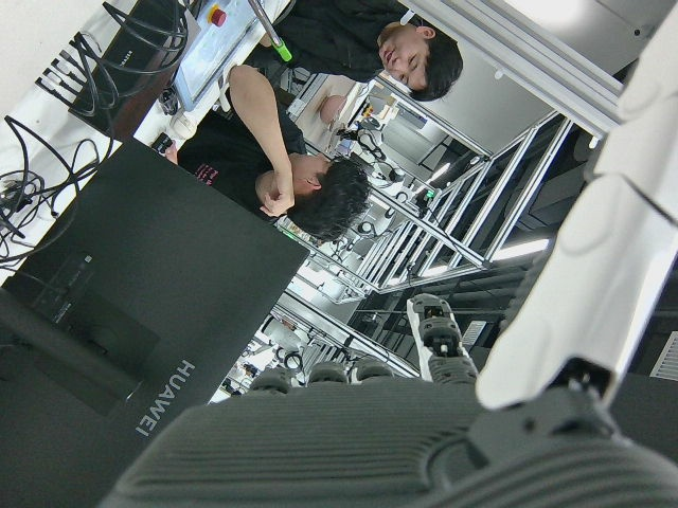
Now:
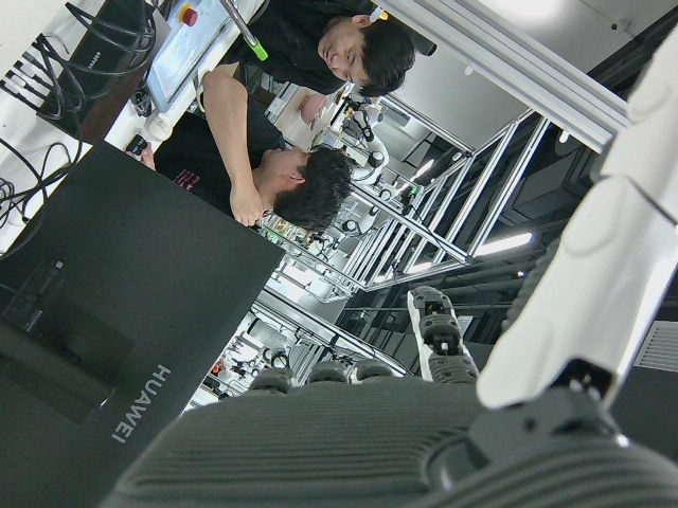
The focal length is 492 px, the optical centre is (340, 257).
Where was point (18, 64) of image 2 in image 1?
[55, 61]
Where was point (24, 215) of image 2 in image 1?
[53, 210]
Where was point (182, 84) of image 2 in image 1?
[208, 83]
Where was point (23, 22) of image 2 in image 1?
[62, 21]
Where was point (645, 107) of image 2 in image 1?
on the gripper
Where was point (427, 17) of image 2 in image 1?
[459, 20]
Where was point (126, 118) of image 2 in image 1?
[153, 116]
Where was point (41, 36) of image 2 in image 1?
[79, 35]
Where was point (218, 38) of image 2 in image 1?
[244, 39]
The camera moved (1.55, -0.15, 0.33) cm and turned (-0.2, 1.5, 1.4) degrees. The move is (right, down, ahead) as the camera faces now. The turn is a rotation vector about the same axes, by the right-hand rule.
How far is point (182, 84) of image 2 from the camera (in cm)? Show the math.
Same point in image 1: (208, 83)
Lens distortion: small
With the camera's turn undone = (208, 83) rotated by (0.2, -1.5, -1.4) degrees = (190, 83)
Disparity in x = 190 - 182 = 8 px, too small to triangulate
Depth ~ 103.7 cm
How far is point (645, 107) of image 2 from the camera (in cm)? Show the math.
Same point in image 1: it moves with the camera, so can't triangulate
Depth ~ 8.2 cm
